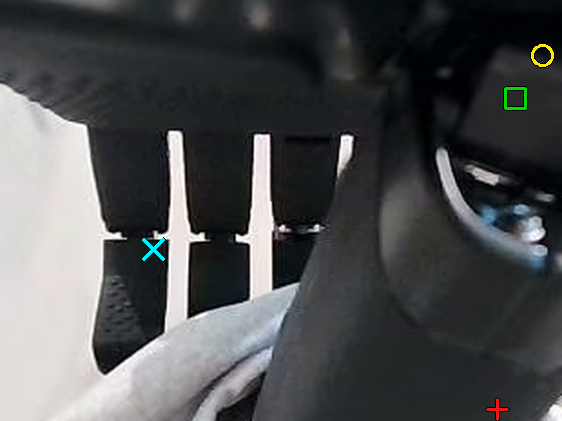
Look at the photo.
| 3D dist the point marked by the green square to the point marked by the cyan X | 9 cm |
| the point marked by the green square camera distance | 5 cm |
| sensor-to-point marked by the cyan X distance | 13 cm |
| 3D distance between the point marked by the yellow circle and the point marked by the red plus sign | 4 cm |
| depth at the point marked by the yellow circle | 5 cm |
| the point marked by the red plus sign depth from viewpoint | 6 cm |
